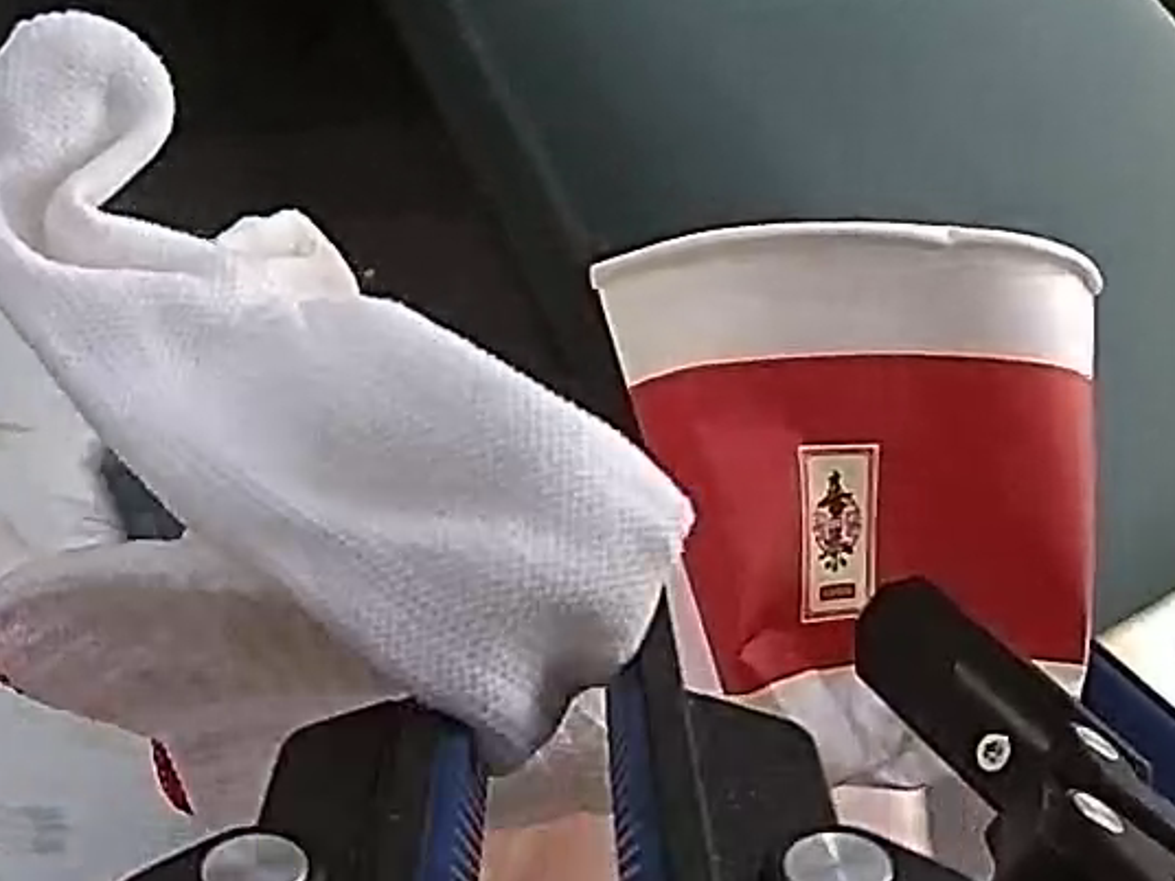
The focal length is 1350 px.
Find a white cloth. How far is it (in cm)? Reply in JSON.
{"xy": [459, 520], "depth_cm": 11.2}
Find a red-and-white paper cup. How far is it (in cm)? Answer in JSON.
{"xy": [862, 402], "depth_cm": 19.6}
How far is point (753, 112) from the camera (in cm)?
80.1
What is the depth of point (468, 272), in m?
1.192
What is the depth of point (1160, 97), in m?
1.052
